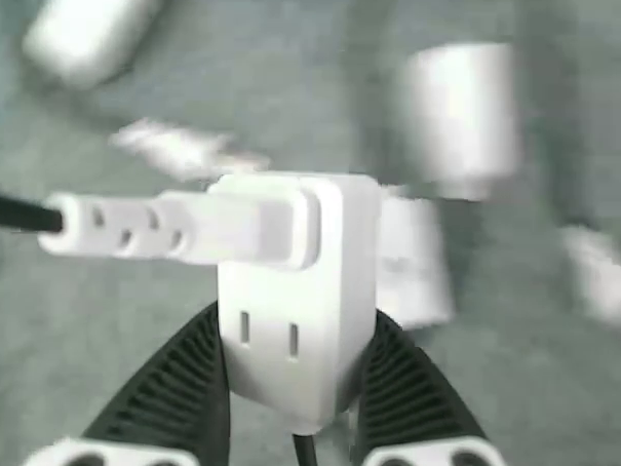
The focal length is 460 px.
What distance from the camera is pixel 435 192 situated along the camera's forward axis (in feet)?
0.669

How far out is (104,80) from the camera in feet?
0.683

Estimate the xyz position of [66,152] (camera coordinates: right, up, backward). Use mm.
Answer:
(-110, 36, -210)

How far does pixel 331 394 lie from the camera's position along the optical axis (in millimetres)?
100

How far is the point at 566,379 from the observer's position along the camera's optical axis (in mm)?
203

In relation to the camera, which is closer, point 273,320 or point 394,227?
point 273,320

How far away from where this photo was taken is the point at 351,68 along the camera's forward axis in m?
0.204

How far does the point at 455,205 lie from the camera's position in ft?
0.668

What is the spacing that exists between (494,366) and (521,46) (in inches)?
5.50

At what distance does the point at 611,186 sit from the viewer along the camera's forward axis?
20.2 cm

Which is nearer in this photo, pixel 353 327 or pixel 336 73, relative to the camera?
pixel 353 327

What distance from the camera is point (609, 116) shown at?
201 millimetres

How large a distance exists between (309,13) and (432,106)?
0.222 feet

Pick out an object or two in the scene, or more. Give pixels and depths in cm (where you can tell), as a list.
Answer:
- white plug [182,228]
- white outlet socket [295,283]: 10.1 cm

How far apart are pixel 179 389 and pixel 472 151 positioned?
162mm

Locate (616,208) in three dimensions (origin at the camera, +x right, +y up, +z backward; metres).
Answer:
(0.132, 0.010, -0.202)

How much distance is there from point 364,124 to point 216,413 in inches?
5.81
